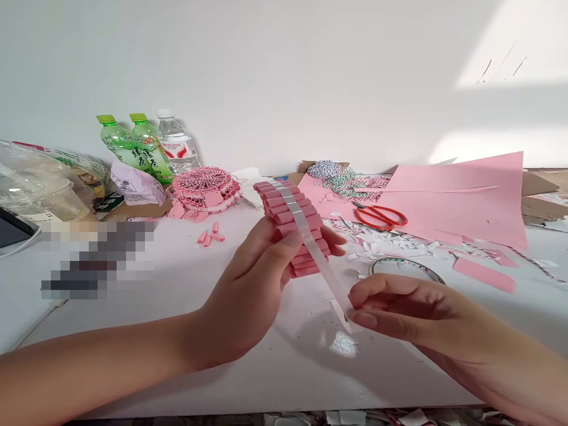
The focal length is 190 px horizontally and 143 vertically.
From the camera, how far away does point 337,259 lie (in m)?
0.290

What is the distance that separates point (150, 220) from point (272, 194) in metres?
0.339

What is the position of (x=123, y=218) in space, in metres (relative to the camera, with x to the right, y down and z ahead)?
(-0.333, 0.015, 0.361)

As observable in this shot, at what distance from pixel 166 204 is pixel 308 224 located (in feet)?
1.283

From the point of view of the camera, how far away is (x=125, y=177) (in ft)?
1.108

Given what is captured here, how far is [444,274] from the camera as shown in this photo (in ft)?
0.904

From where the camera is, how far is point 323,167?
1.590 feet

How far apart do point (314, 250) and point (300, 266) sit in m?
0.023

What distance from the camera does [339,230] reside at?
35.2 cm

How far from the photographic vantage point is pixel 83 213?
0.301 metres

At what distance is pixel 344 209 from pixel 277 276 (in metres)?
0.325

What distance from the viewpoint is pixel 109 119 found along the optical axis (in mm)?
372

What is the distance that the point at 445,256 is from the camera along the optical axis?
0.304 meters

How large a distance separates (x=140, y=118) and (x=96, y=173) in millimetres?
185

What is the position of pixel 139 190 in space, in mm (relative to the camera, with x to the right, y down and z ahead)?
(-284, -58, 345)

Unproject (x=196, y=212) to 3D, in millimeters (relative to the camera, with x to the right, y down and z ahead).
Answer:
(-177, -2, 365)

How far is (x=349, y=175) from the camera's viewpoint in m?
0.505
